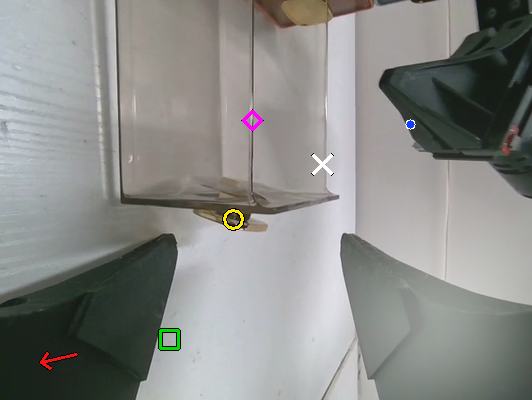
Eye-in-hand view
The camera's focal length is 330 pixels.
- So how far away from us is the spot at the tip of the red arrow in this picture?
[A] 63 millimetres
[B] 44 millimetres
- A
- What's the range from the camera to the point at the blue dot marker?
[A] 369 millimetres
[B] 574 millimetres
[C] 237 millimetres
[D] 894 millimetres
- C
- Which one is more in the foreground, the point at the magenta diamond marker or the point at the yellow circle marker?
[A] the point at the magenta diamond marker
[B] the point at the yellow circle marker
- B
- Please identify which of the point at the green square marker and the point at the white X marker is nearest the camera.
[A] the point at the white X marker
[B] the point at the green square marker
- B
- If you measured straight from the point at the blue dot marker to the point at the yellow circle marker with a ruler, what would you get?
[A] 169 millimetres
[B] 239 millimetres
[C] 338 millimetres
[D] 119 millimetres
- A
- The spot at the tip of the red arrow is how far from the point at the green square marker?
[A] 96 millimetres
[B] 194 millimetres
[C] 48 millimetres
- A
